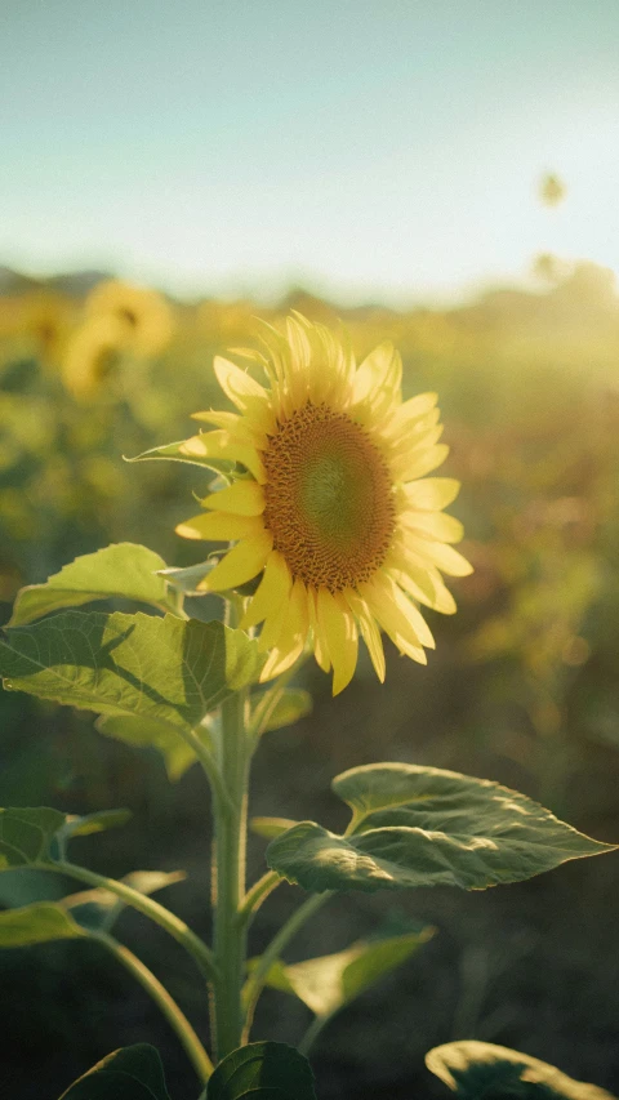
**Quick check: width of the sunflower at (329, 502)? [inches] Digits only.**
6.3

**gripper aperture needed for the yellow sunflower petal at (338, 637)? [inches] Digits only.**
0.5

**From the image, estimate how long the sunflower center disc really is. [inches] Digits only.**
3.2

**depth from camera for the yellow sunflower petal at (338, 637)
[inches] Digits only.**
21.5

